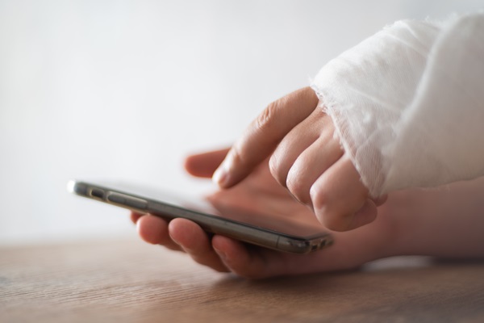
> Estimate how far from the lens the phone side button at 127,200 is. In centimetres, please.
The distance between the lens and the phone side button at 127,200 is 39.5cm.
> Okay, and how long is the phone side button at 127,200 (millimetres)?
At its longest, the phone side button at 127,200 measures roughly 20mm.
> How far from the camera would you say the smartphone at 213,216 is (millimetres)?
The distance from the camera to the smartphone at 213,216 is 384mm.
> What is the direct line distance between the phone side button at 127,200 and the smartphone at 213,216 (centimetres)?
A straight line from the phone side button at 127,200 to the smartphone at 213,216 would be 4.5cm long.
